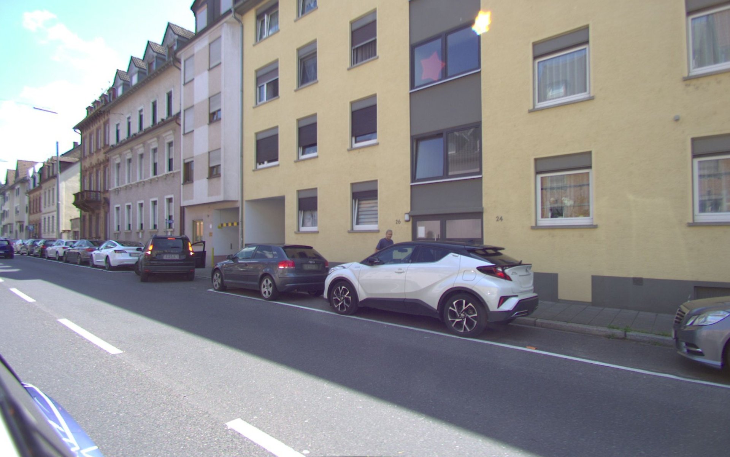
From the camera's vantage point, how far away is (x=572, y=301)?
8.51 metres

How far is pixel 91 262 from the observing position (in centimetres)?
1999

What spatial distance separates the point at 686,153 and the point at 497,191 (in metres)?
3.69

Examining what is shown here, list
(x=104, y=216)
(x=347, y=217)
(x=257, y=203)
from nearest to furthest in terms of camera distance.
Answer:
(x=347, y=217)
(x=257, y=203)
(x=104, y=216)

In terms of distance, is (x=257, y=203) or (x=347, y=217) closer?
(x=347, y=217)

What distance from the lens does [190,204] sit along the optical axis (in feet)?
64.9

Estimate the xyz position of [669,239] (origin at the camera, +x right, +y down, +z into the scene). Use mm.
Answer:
(6090, 228, 7446)

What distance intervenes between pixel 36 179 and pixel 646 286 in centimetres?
6662

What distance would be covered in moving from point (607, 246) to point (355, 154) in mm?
7775

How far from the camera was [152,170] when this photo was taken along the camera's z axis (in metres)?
24.9

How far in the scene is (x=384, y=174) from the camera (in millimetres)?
12108

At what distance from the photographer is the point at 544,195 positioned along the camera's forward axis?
9270 millimetres

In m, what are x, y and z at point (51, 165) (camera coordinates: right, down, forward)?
(-37.37, -7.26, 46.10)

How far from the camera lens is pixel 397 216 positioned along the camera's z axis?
11.7m

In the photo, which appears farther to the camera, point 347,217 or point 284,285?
point 347,217

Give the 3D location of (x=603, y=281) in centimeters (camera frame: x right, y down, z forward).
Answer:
(524, 112, 812)

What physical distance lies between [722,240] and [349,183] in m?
9.45

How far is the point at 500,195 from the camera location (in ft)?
31.6

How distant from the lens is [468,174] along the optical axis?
10293mm

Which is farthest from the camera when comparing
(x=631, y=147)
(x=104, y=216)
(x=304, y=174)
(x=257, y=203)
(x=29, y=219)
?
(x=29, y=219)

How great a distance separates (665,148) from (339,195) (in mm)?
8976

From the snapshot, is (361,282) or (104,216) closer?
(361,282)

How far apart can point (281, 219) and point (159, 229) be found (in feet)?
32.7
